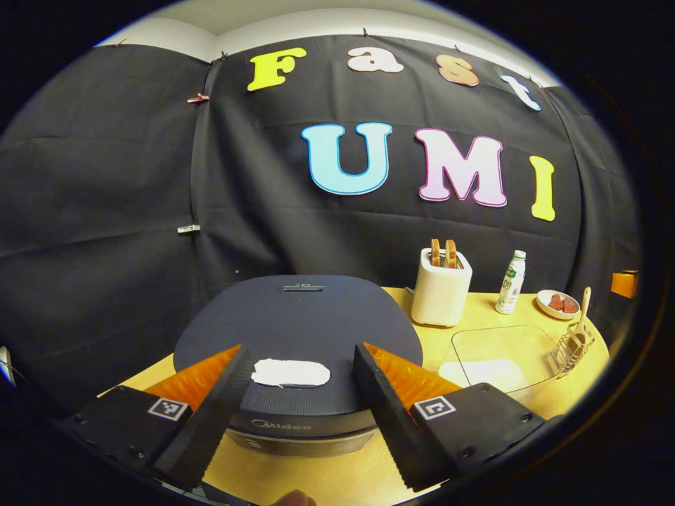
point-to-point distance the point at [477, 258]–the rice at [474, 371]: 503 mm
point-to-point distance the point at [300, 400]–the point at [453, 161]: 836 mm
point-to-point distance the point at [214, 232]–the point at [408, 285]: 794 mm
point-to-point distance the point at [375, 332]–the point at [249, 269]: 752 mm
